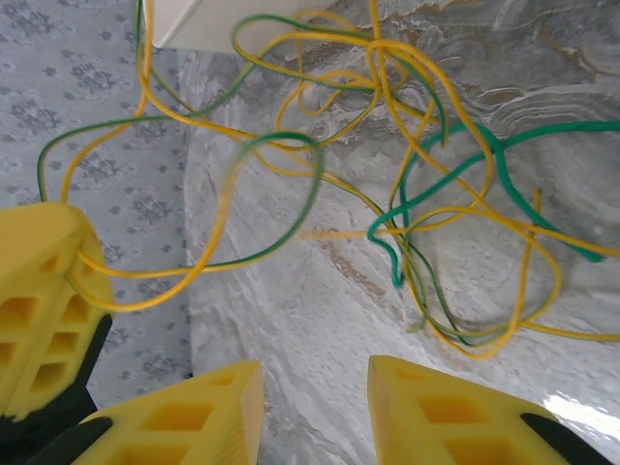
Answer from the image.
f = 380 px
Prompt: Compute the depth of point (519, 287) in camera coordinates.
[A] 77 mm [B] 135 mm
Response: [B]

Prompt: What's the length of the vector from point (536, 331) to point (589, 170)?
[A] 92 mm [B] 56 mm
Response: [B]

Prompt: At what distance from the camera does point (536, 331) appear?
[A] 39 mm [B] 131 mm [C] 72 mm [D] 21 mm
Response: [B]

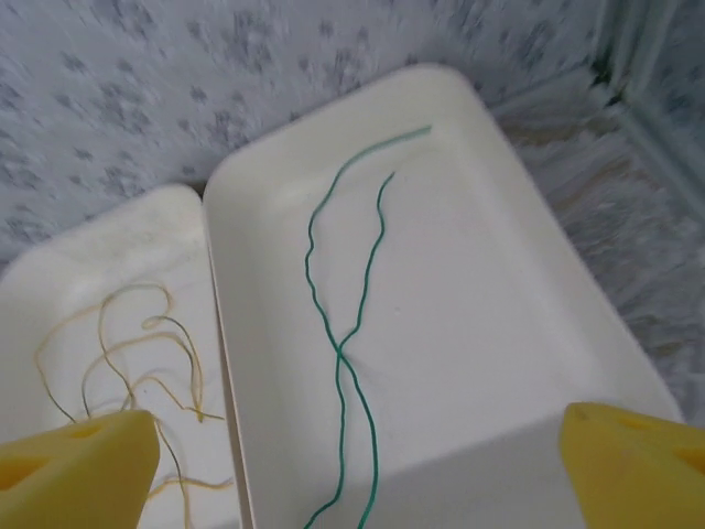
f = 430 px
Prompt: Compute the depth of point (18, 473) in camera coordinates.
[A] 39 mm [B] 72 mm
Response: [B]

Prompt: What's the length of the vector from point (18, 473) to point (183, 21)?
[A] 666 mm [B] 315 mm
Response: [B]

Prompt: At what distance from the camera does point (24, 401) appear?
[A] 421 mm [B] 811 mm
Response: [A]

